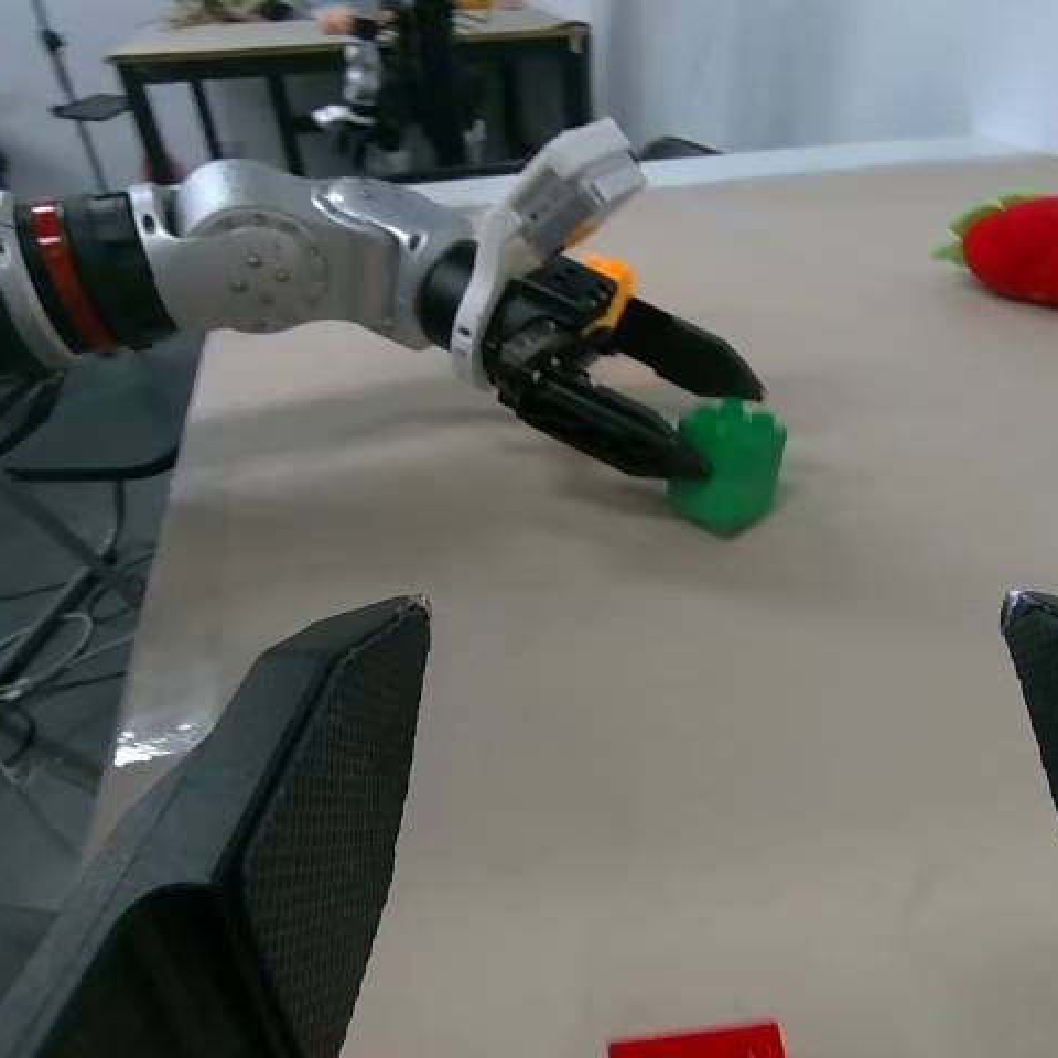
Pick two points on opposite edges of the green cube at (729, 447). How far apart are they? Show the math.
True span ≈ 5.2 cm
Opposite edges: (714, 533), (738, 400)
Span in the image = √((738 - 714)² + (533 - 400)²) = 135 px
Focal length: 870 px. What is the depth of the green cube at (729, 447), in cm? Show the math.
Depth = focal length · true span / span in the image = 870 · 5.2 / 135 = 33.5 cm
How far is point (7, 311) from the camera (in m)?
0.311
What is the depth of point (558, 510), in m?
0.347
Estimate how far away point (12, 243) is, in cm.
30.7
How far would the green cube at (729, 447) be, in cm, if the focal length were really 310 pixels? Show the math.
Depth = focal length · true span / span in the image = 310 · 5.2 / 135 = 11.9 cm
